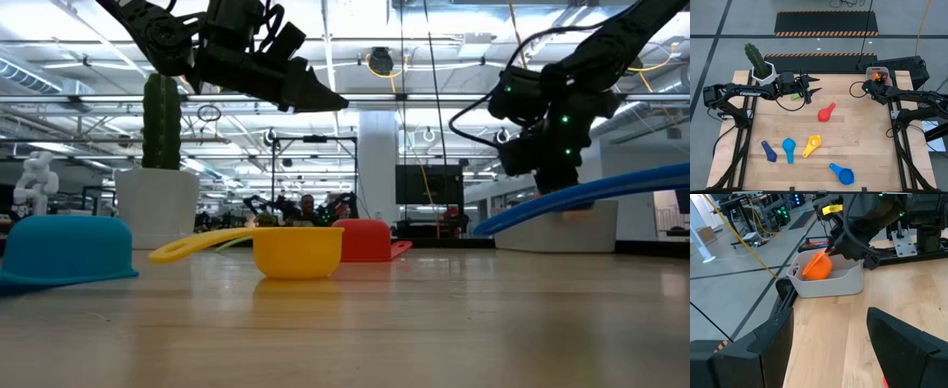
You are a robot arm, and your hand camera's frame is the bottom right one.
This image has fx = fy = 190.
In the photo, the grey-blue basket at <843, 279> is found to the right of the gripper.
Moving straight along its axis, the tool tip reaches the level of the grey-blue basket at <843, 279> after 325 millimeters.
